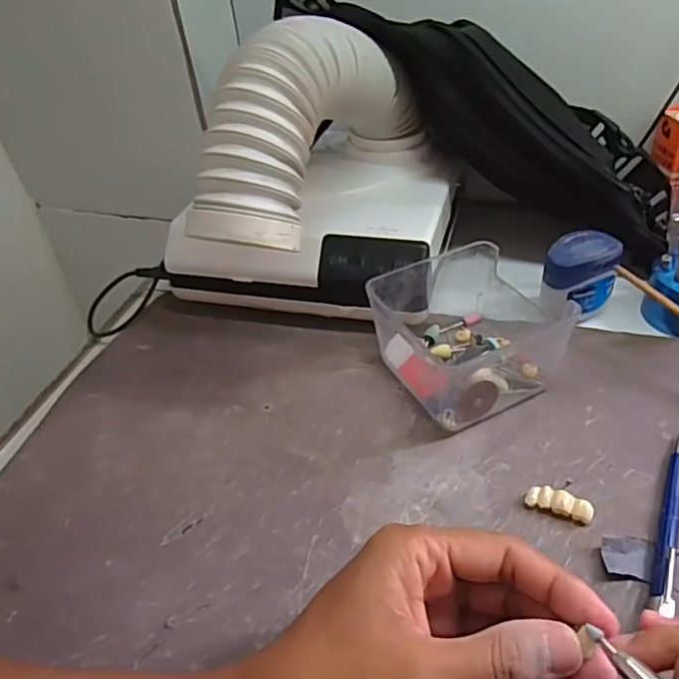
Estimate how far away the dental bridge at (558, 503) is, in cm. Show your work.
Edges: (525, 492), (594, 516)
True size ≈ 3.7 cm
Size in the image = √((594 - 525)² + (516 - 492)²) = 73 px
Focal length ≈ 600 px
Depth = focal length × true size / size in the image = 600 × 3.7 / 73 = 30.4 cm
